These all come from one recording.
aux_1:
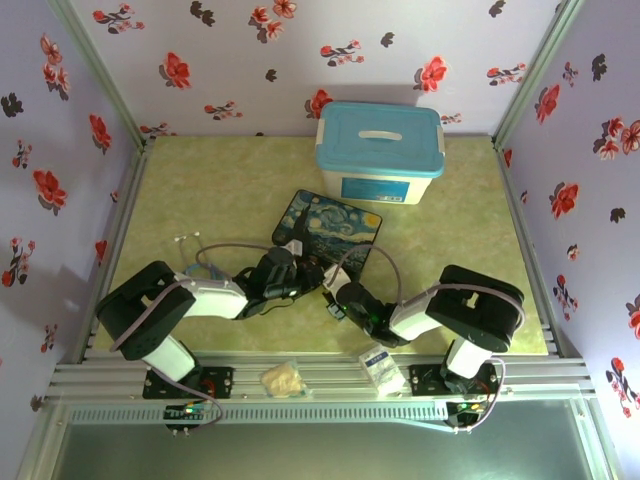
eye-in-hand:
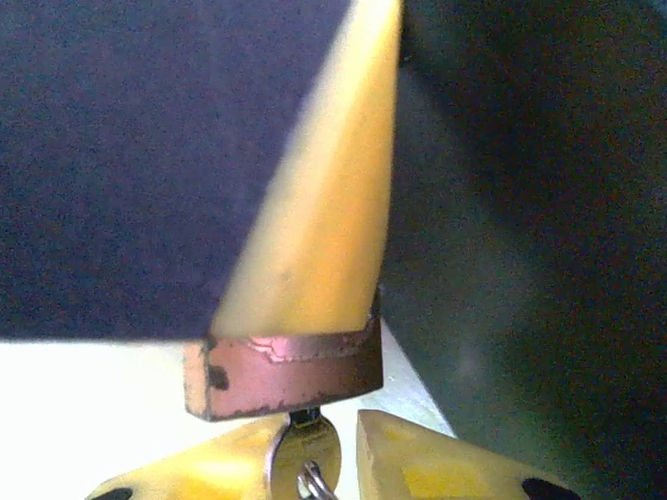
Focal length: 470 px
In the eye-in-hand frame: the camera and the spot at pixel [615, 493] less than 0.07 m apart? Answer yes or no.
no
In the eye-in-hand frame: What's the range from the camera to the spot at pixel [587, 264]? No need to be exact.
About 0.11 m from the camera.
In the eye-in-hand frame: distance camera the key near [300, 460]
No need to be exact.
Around 0.07 m.
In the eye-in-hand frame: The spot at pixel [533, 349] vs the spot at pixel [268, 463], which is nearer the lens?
The spot at pixel [268, 463].
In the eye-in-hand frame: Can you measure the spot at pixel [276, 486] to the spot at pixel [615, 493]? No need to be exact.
My estimate is 0.09 m.
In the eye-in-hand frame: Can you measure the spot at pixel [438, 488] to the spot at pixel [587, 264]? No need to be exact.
0.06 m or so.
